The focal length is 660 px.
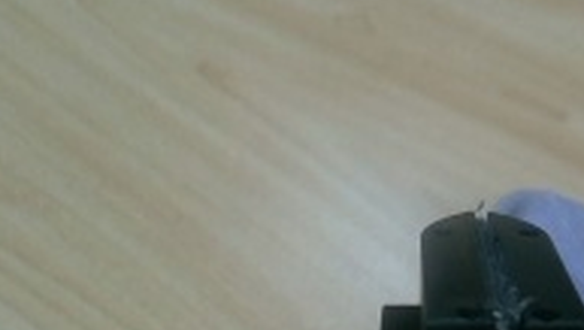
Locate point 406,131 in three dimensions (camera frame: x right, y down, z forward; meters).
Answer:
(0.044, -0.013, 0.250)

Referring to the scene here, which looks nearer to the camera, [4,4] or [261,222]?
[261,222]

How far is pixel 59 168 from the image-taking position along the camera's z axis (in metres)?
0.274

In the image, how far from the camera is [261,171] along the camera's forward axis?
9.94 inches

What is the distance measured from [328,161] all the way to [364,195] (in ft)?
0.071

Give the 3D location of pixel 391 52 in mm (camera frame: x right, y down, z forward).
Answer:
(43, -47, 279)

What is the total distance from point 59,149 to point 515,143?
0.581 feet

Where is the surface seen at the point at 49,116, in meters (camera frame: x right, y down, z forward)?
(-0.096, -0.018, 0.293)

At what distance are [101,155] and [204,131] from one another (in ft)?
0.132

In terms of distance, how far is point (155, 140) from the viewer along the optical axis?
0.895ft

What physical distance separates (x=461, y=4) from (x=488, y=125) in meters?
0.072

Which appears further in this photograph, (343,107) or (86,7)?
(86,7)

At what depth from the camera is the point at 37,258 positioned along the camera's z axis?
0.814 feet

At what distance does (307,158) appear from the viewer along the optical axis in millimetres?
252

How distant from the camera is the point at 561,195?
0.715 ft

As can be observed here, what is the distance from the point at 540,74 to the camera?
0.839 ft

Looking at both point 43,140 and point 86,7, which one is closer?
point 43,140

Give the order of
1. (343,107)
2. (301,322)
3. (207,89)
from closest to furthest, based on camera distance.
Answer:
(301,322) < (343,107) < (207,89)

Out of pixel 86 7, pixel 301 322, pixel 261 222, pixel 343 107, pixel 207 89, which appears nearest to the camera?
pixel 301 322

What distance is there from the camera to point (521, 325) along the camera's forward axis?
0.073 metres

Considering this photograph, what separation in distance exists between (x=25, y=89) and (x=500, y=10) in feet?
0.673

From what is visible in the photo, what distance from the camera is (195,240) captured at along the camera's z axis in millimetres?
239

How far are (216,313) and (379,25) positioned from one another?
14.5cm
